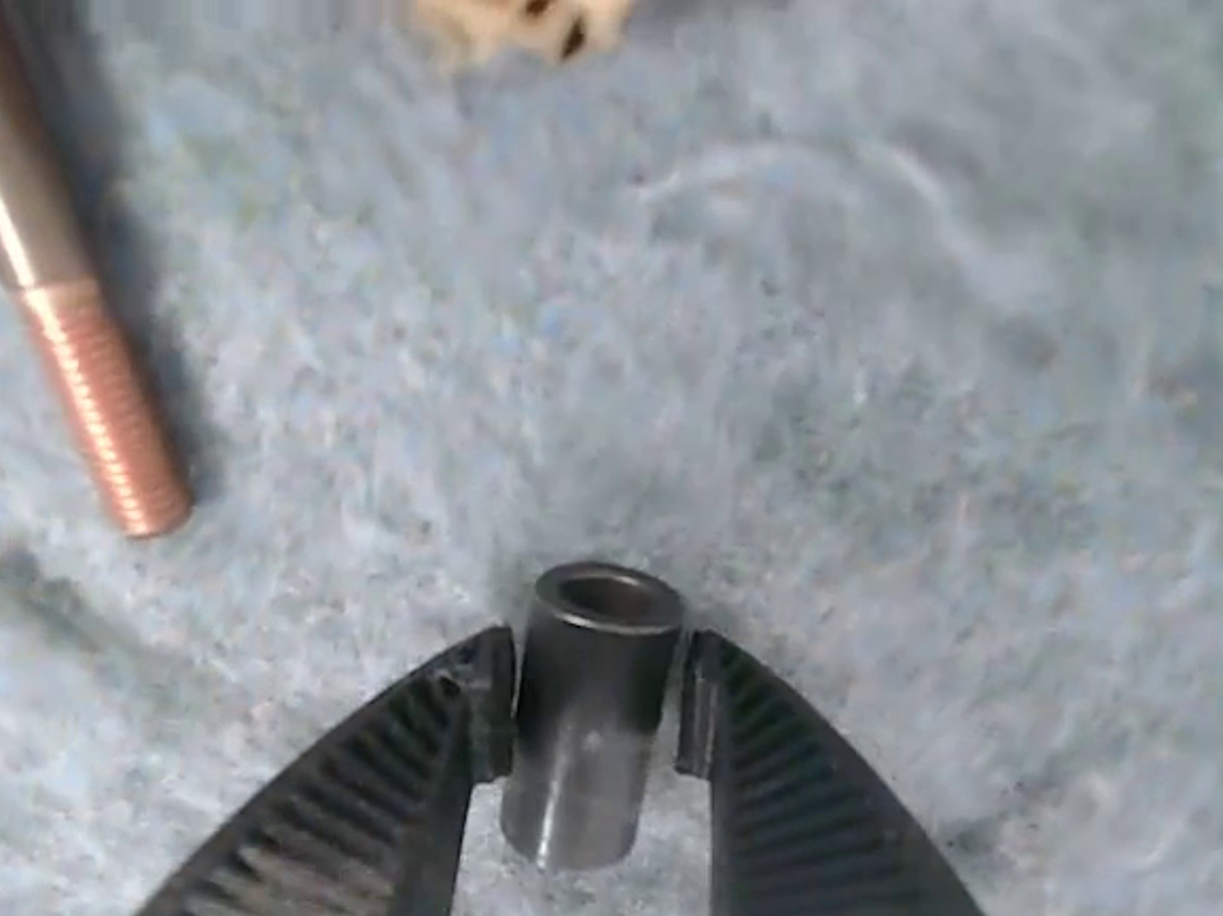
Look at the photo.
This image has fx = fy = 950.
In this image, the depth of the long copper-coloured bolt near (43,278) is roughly 10 cm.
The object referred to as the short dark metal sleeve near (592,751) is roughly 4 cm long.
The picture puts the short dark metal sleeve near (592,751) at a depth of 11 cm.
